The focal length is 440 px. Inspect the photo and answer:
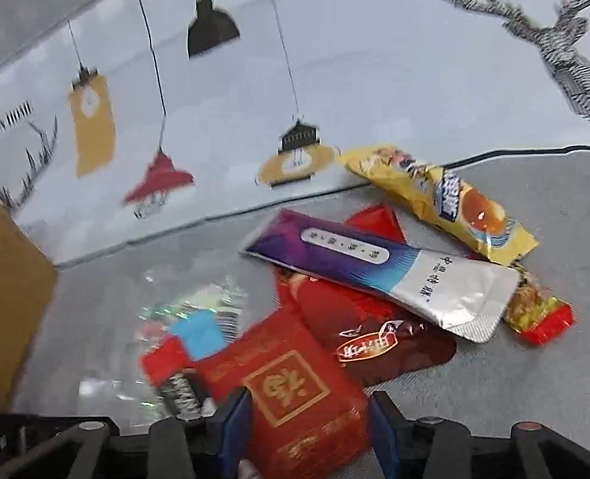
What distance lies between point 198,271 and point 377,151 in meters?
0.137

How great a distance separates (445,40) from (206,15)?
0.228m

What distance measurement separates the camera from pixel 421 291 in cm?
19.2

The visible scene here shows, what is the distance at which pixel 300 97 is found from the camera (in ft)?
1.219

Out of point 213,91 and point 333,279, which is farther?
point 213,91

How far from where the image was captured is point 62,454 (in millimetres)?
75

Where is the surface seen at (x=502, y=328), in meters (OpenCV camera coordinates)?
(0.093, 0.038, 0.182)

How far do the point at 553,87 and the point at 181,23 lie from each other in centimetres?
34.7

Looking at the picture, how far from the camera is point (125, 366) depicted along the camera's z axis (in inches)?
9.77

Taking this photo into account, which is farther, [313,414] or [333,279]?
[333,279]

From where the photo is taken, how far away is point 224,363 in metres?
0.202

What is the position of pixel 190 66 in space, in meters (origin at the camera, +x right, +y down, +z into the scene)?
(-0.104, -0.174, 0.413)

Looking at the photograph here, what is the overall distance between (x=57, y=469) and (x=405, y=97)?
1.097ft

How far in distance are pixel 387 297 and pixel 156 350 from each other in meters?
0.121

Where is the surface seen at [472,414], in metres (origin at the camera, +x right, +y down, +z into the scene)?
(0.072, 0.069, 0.159)

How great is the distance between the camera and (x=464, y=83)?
0.318 meters

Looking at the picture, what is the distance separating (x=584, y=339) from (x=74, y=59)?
547 millimetres

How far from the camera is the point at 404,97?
0.334m

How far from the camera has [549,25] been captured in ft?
1.004

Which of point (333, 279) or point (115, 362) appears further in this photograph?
point (115, 362)

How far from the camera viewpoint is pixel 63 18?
1.427 feet

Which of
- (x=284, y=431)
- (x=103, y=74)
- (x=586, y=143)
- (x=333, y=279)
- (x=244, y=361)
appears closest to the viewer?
(x=284, y=431)

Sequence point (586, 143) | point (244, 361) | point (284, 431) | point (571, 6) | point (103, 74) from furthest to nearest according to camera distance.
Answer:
point (103, 74) > point (571, 6) > point (586, 143) > point (244, 361) > point (284, 431)
